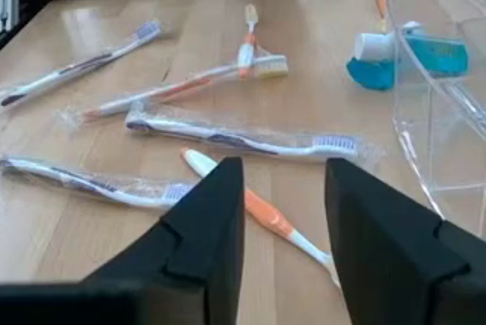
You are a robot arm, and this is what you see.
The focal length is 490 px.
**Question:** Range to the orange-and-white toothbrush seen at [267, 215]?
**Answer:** About 292 mm.

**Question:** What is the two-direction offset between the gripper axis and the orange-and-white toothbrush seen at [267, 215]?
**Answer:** Right 3 mm / down 113 mm.

